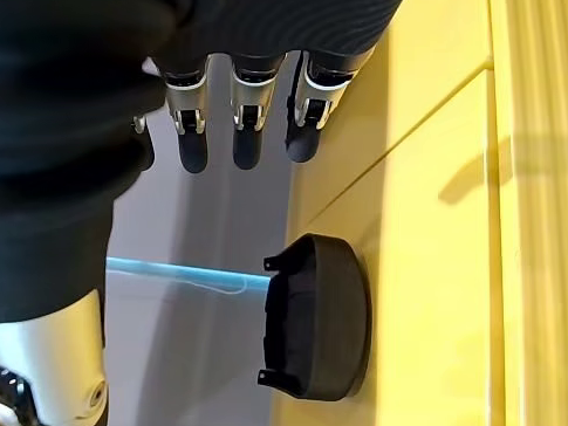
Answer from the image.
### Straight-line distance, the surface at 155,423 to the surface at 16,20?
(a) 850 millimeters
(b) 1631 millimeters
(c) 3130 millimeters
a

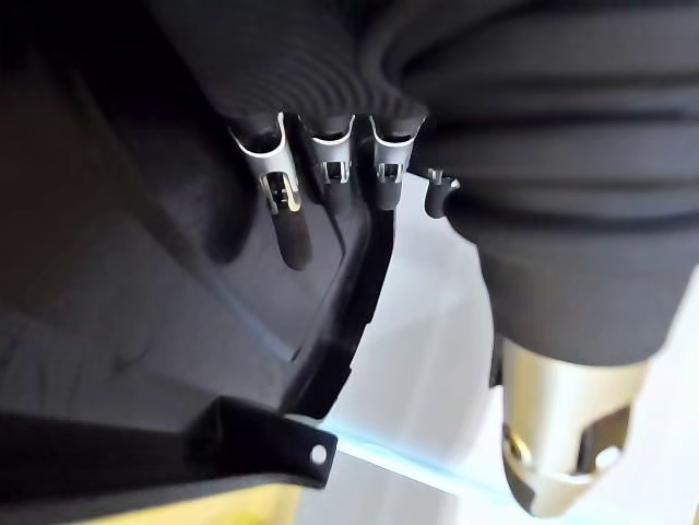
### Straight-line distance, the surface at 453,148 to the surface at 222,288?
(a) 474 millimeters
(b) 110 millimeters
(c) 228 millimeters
b

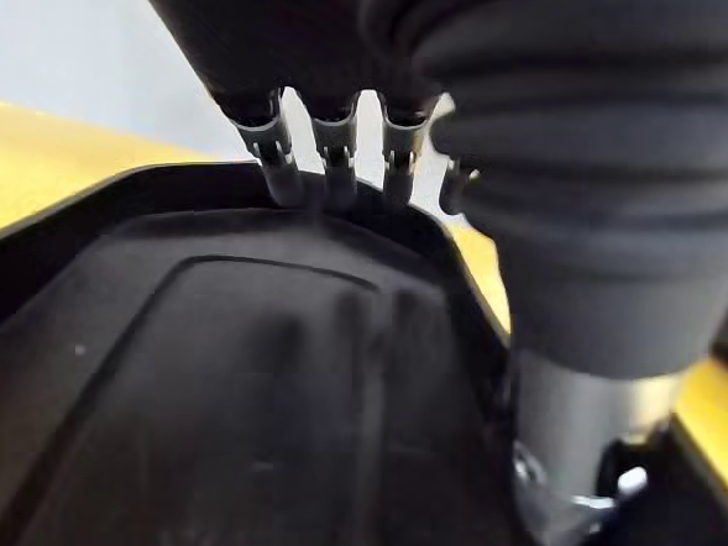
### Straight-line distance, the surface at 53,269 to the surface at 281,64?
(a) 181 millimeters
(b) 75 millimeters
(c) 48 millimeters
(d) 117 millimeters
a

